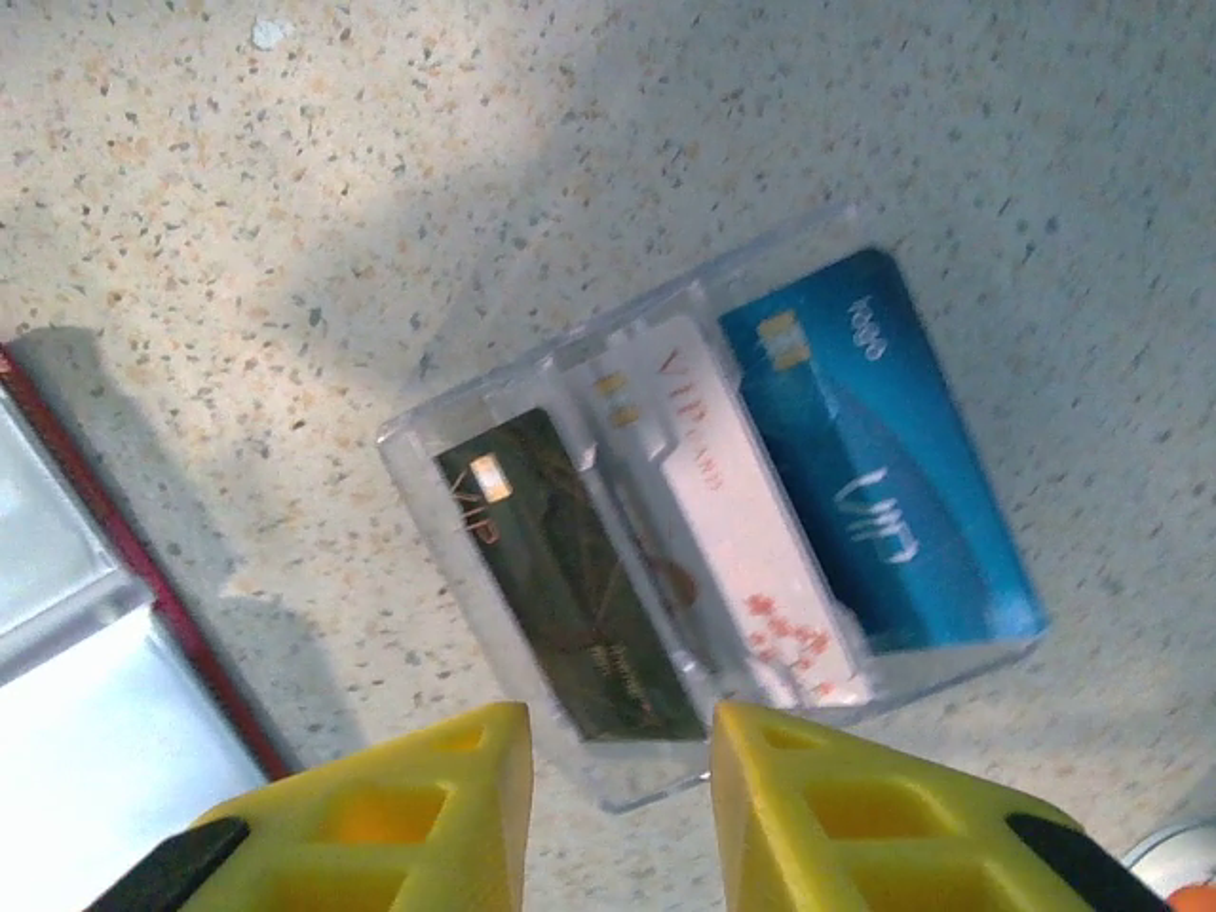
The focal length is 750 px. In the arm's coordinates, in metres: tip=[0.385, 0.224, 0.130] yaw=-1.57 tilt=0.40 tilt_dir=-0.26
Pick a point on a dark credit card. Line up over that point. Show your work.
Dark credit card: at (521, 494)
Spot straight below the gripper: (584, 592)
Gap right in the image ≈ -0.014 m
Gap up in the image ≈ 0.022 m
Image right, in the arm's axes = (cos(yaw), sin(yaw)) = (cos(-1.57), sin(-1.57)) = (0.001, -1.000)
Image up, in the arm's axes = (-sin(yaw), cos(yaw)) = (1.000, 0.001)
Move = gap right * image right + gap up * image up = -0.014 * (0.001, -1.000) + 0.022 * (1.000, 0.001) = (0.022, 0.014) m
New position = tip + move = (0.385, 0.224) + (0.022, 0.014) = (0.407, 0.238) m
Distance to move = sqrt(0.022^2 + 0.014^2) = 0.026 m
Lined up before the move (within 0.02 m)? 0.026 >= 0.02, so no
